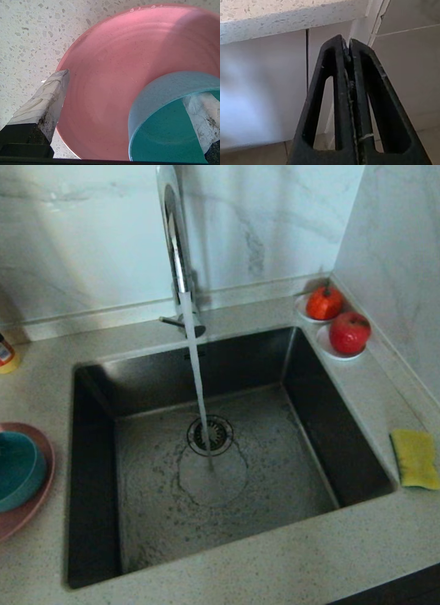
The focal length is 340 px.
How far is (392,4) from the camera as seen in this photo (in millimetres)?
306

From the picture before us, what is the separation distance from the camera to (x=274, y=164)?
1.157 metres

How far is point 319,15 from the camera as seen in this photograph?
0.316 metres

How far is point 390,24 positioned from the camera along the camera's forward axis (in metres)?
0.350

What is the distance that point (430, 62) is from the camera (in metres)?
0.521

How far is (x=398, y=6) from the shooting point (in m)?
0.314

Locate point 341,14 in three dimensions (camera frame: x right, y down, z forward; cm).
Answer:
(1.1, -6.6, 32.9)

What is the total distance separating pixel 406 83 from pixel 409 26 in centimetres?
24.5

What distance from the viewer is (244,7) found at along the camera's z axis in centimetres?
29.6

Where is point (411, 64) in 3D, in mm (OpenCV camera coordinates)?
(117, -26, 502)

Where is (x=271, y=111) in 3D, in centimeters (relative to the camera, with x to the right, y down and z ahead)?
(-12.8, 6.2, 73.4)

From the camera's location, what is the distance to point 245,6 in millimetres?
296

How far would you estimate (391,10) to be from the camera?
317 mm
